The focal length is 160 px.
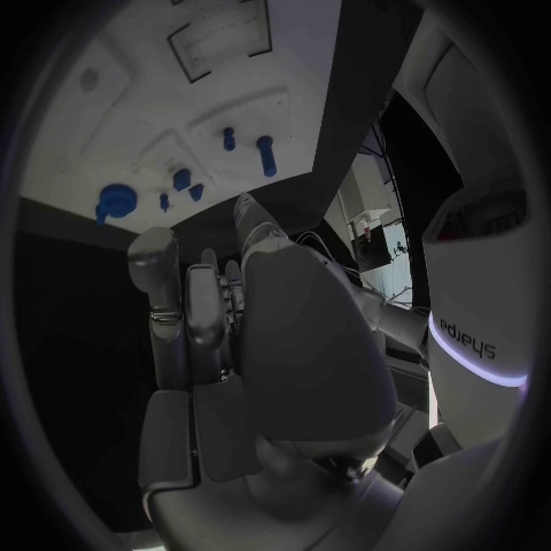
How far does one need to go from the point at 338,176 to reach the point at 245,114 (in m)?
0.26

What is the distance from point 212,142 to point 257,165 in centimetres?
8.1

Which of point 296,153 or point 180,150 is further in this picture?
point 296,153

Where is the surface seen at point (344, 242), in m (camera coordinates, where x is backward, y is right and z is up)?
(-1.470, 0.754, 0.265)

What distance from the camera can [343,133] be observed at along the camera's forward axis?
0.620 ft

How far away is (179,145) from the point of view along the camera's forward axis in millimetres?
133

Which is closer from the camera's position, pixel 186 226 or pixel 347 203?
pixel 186 226

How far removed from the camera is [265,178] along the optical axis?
25.6 centimetres

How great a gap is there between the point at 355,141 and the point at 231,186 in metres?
0.23

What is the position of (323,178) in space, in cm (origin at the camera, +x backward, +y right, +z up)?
(-30.7, 11.5, 17.2)

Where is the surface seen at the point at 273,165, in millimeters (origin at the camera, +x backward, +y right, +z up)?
(-162, 3, 101)

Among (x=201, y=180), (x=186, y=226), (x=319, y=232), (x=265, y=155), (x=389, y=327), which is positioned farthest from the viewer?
(x=319, y=232)

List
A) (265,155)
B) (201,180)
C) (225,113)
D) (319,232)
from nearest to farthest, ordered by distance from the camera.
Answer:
1. (225,113)
2. (265,155)
3. (201,180)
4. (319,232)

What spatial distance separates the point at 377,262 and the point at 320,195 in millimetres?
1483

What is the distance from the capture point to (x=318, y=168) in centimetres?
26.6

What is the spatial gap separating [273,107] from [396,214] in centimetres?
327.7

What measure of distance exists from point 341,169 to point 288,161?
0.14 m

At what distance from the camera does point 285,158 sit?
0.712 feet

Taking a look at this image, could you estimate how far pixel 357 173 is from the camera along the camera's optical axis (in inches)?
48.48

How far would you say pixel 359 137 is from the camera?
0.648ft

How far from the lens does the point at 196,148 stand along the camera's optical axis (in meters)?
0.15

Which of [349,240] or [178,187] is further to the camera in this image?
[349,240]

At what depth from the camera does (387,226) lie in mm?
2462
